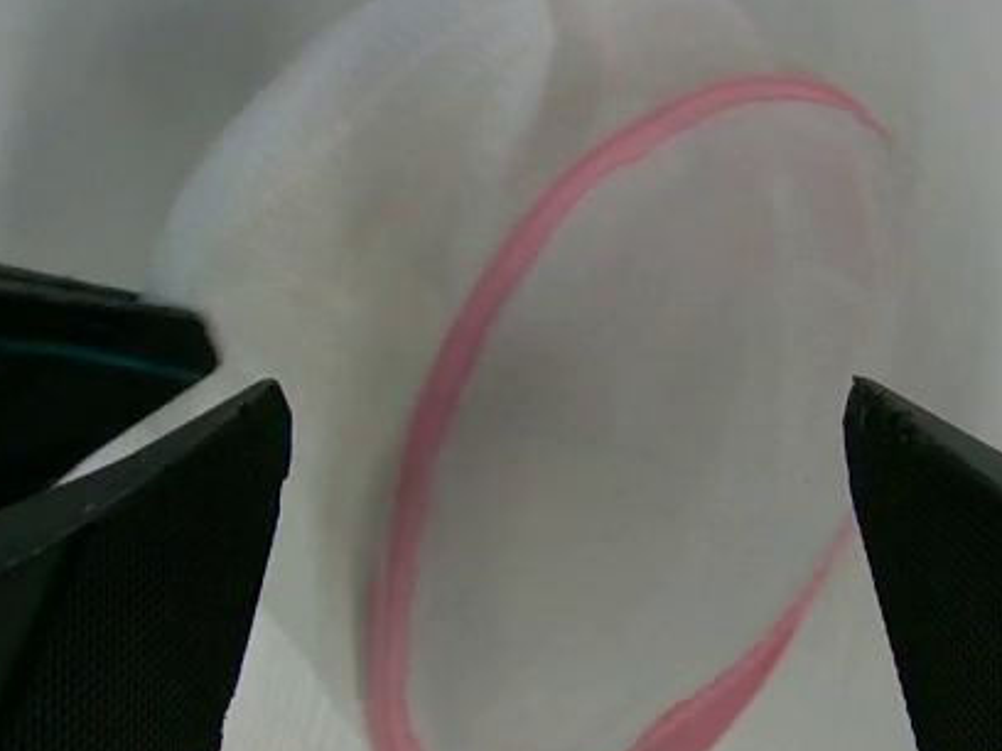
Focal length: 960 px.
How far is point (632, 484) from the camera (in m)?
0.280
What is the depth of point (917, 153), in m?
0.297
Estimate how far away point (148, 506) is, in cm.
10.1
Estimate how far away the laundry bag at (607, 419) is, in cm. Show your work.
Physical size ≈ 22.8 cm
Edge pixels: (354, 15), (767, 674)
Size in the image = √((767 − 354)² + (674 − 15)²) = 778 px
Distance from the camera = focal length × physical size / size in the image = 960 × 22.8 / 778 = 28.1 cm
